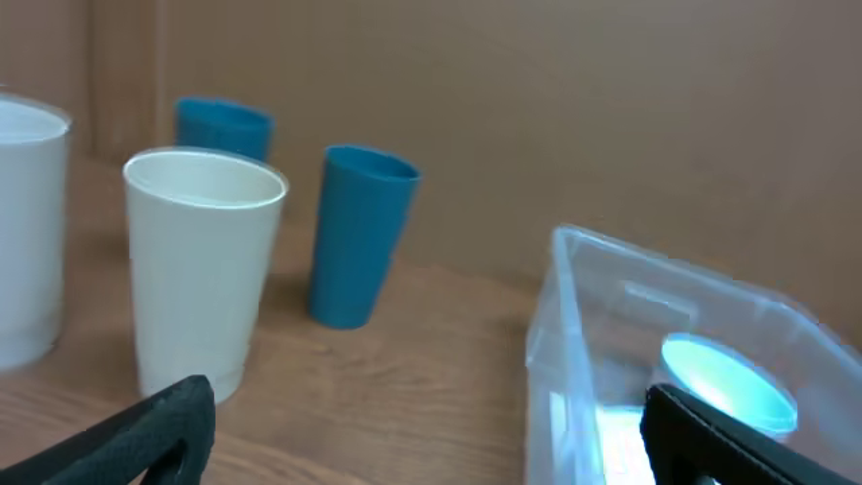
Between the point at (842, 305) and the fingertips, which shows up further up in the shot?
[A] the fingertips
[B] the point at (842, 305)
B
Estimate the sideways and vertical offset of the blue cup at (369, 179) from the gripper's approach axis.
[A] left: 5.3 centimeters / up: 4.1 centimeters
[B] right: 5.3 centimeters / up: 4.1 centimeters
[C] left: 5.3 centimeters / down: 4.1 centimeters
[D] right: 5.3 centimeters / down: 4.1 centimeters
C
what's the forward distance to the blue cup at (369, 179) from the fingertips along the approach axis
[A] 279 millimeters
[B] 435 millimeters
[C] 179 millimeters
A
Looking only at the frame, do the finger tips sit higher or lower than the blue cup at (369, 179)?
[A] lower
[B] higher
A
